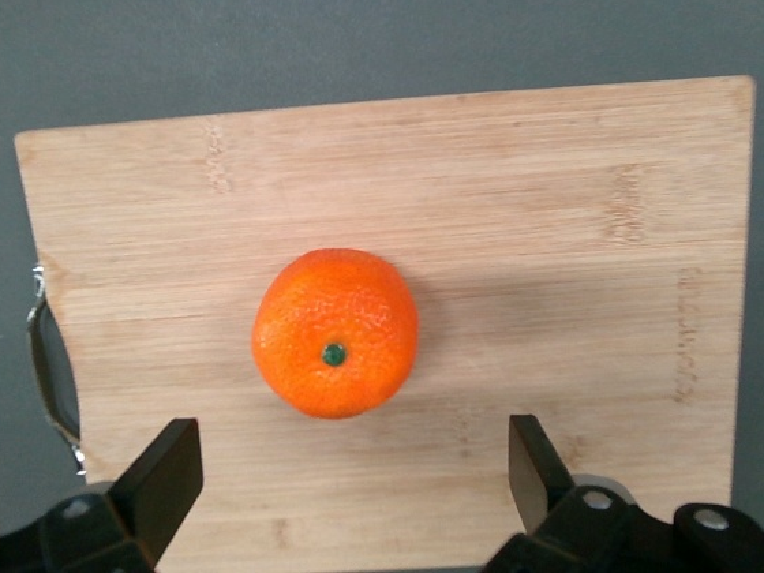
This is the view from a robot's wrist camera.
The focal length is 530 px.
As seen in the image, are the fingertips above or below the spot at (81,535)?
above
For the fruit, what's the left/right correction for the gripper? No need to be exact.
1 cm to the left
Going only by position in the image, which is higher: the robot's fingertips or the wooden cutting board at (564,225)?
the wooden cutting board at (564,225)
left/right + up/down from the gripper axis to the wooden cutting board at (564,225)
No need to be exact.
9 cm to the right; 7 cm up
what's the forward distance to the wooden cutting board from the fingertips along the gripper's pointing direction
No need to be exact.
roughly 8 cm
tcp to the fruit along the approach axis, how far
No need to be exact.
roughly 4 cm
